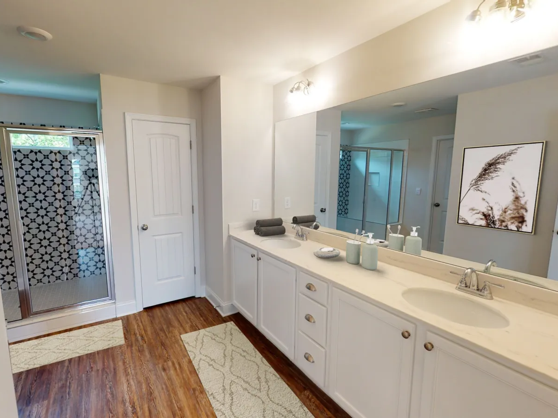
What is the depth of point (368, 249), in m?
1.72
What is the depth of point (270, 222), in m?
2.66
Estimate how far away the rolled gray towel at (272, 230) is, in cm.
261.7
